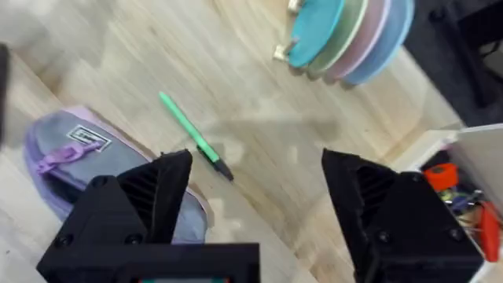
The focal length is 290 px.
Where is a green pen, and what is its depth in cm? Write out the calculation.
Position in the image: (205, 148)
Edge pixels: (159, 93), (231, 180)
Apparent size = sqrt((231 - 159)**2 + (180 - 93)**2) = 113 px
Physical size ~ 14.4 cm
Distance = focal length * physical size / apparent size = 290 * 14.4 / 113 = 37.0 cm
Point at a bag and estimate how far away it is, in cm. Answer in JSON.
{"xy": [77, 149], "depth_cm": 28.1}
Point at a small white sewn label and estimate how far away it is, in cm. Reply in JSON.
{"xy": [81, 134], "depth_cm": 30.6}
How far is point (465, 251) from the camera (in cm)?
10.4
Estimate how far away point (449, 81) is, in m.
1.385
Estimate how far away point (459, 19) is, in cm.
130.3
